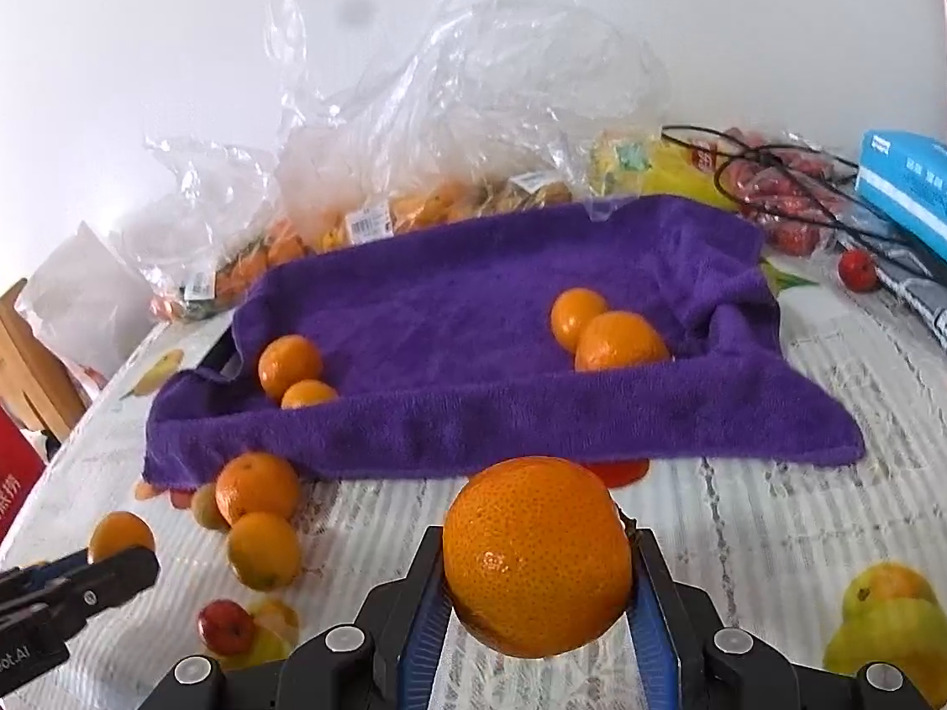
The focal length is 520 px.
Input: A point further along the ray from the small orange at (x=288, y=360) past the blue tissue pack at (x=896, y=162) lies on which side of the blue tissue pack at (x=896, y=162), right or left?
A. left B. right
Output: B.
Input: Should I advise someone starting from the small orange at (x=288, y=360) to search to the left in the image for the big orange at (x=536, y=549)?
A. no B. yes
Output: A.
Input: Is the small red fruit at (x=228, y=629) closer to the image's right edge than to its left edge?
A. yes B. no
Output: B.
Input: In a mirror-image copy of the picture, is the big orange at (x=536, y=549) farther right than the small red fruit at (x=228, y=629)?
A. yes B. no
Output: B.
